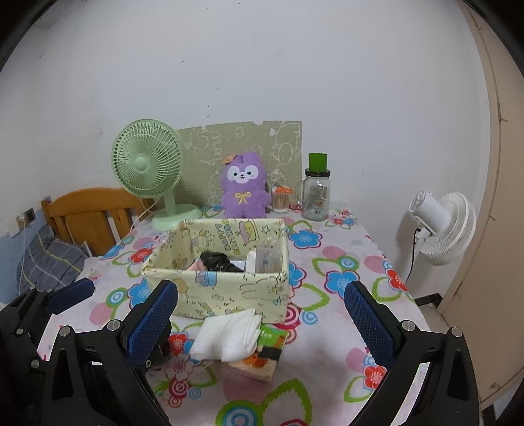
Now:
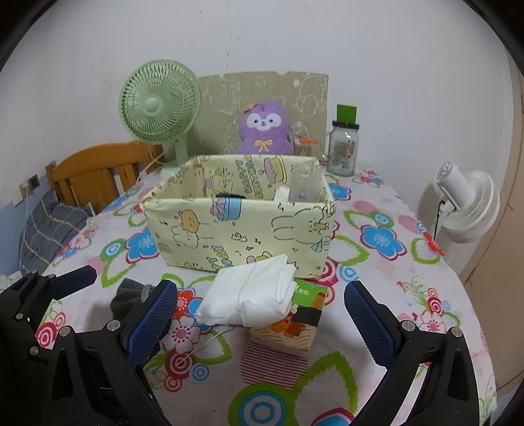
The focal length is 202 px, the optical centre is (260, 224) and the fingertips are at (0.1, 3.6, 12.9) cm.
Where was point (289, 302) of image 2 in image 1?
[253, 344]
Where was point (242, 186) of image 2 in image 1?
[222, 245]
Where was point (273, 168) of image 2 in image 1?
[247, 230]
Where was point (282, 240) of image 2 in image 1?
[249, 299]
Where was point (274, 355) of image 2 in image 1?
[247, 380]
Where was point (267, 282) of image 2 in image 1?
[238, 331]
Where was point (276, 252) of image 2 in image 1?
[246, 306]
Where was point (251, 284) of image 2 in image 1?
[227, 332]
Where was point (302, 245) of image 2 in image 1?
[265, 301]
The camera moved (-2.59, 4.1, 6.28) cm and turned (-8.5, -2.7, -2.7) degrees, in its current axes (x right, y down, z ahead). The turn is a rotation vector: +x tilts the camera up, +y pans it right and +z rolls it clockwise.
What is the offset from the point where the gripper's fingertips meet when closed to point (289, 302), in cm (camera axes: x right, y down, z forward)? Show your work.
In image 1: (253, 344)
Lens distortion: too large to triangulate
Depth by eye ≈ 14.7 cm
Right of the camera ≈ 2.2 cm
Down from the camera ≈ 6.0 cm
From the fingertips = (right, down, depth) − fingertips = (2.2, 6.0, 14.7) − (0.1, 3.6, 12.9) = (2.1, 2.4, 1.8) cm
Would the fingertips close on that exact spot? no
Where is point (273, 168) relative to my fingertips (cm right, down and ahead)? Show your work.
In image 1: (247, 230)
Lens distortion: small
Without the rotation = (247, 230) rotated by (8.5, 2.7, 2.7) degrees = (257, 200)
Parallax in y = 200 − 168 = 32 px
Pixels from centre = 200 − 224 = -24 px
Depth = (focal length × move down − pixels from centre × move ahead) / parallax = (202 × 4.1 − (-24) × 6.28) / 32 = (828.2 − (-150.72)) / 32 = 978.92 / 32 = 30.6 cm
Right of the camera ≈ 2.0 cm
Down from the camera ≈ -8.8 cm
From the fingertips = (right, down, depth) − fingertips = (2.0, -8.8, 30.6) − (0.1, 3.6, 12.9) = (1.9, -12.4, 17.7) cm
Would the fingertips close on that exact spot? no
